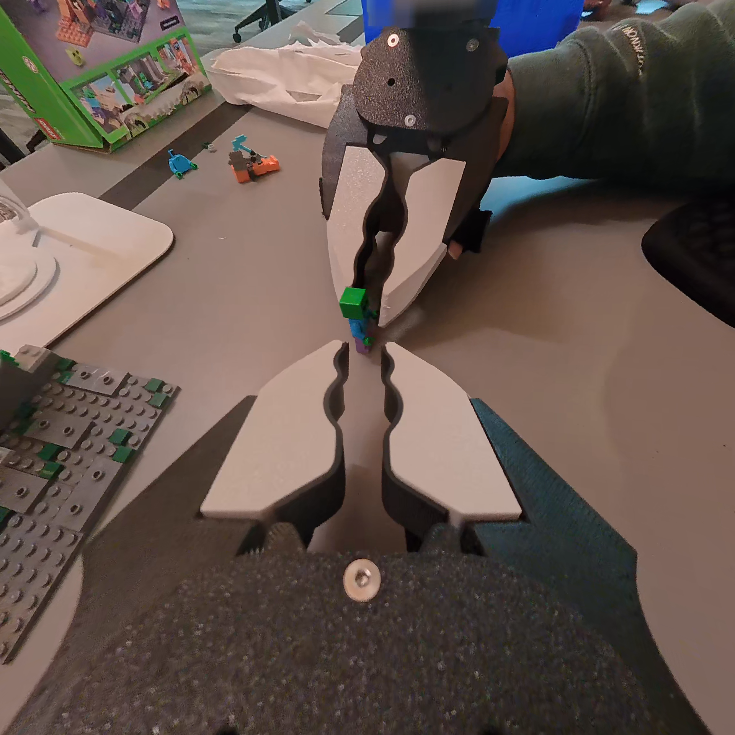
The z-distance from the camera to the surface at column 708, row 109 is 21 centimetres.
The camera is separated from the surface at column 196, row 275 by 24 centimetres.
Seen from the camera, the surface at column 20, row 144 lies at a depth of 184 centimetres.
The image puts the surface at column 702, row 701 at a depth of 11 centimetres.
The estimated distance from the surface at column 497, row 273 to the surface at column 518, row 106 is 11 centimetres.
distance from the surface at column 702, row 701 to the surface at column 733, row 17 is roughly 36 centimetres
